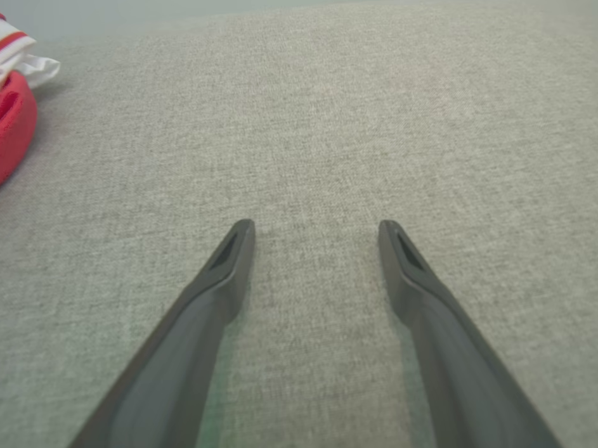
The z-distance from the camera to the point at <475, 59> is 17.1 centimeters.
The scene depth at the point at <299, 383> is 8.0 centimeters.
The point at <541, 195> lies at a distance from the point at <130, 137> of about 17.1 centimeters.
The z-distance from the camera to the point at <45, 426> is 7.7 centimeters.
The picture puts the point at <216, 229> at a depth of 10.8 centimeters.
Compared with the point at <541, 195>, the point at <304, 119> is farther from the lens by 3.2 centimeters.
